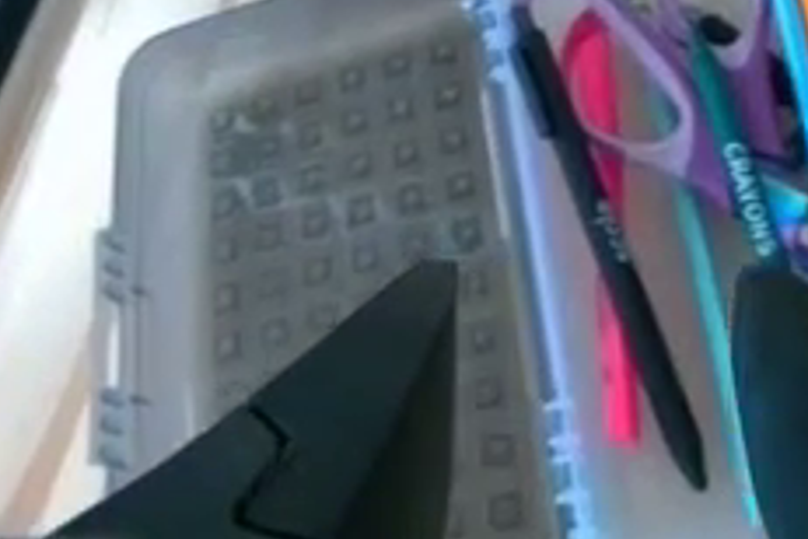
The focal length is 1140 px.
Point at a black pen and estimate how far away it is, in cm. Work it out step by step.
Position in the image: (529, 47)
Opposite edges: (515, 12), (705, 487)
Apparent size = sqrt((705 - 515)**2 + (487 - 12)**2) = 512 px
Actual size ~ 15.6 cm
Distance from the camera = focal length * actual size / apparent size = 1140 * 15.6 / 512 = 34.7 cm
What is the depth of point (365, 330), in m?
0.088
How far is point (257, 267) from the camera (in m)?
0.374
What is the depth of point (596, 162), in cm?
34.4
